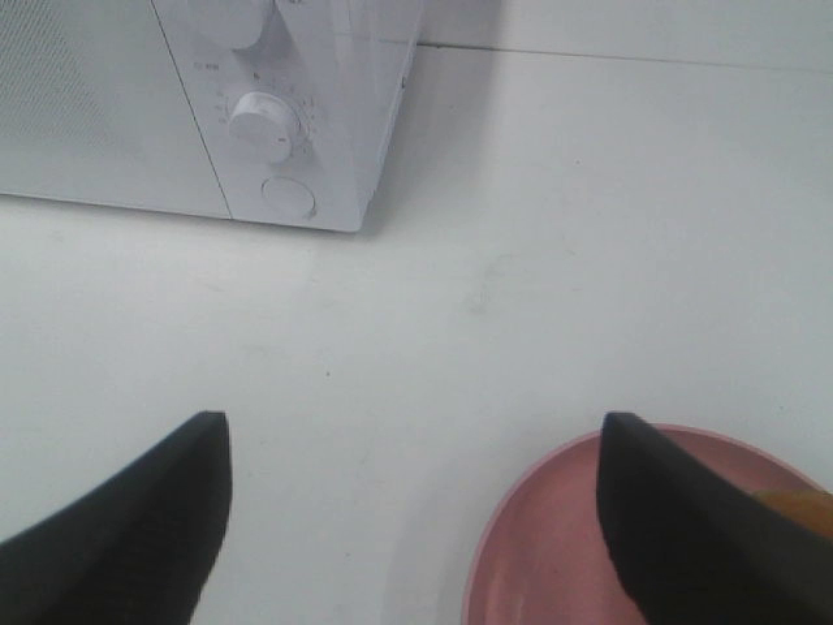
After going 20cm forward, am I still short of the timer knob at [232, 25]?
Yes.
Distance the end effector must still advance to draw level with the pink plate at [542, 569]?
Approximately 13.9cm.
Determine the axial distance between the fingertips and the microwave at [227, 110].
Approximately 28.2cm.
